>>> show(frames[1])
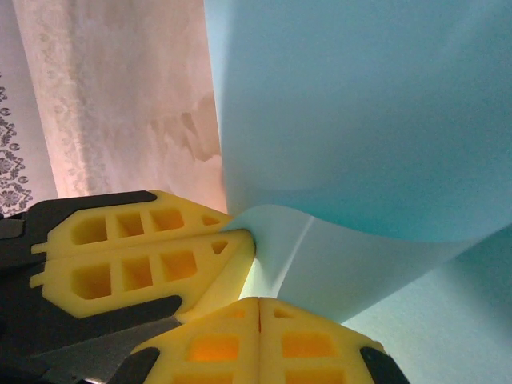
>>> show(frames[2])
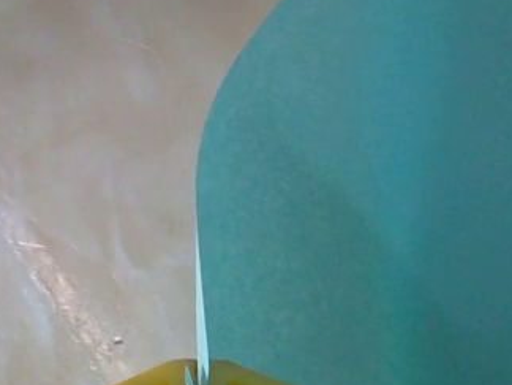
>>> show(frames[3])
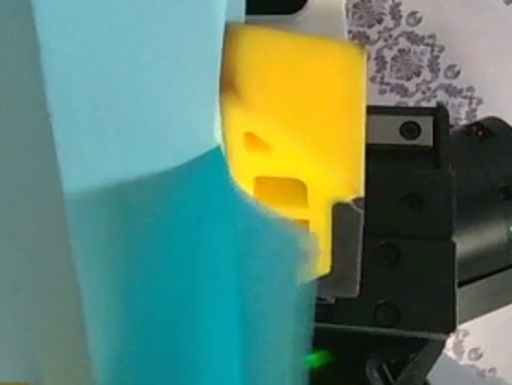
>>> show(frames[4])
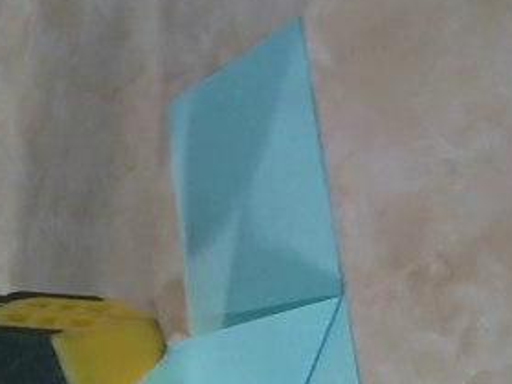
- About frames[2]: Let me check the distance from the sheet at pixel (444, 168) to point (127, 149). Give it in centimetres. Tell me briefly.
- It's about 6.3 centimeters.
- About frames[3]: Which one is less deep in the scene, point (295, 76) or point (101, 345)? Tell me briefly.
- Going with point (101, 345).
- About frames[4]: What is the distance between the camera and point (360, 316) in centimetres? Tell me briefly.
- That's 22.5 centimeters.
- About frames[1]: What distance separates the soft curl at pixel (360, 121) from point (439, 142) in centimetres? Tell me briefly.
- It's about 1.8 centimeters.
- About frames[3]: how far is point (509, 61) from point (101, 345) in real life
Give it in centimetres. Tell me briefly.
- About 61.1 centimeters apart.
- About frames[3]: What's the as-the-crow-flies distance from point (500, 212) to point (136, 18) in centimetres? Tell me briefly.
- Somewhere around 20.9 centimeters.
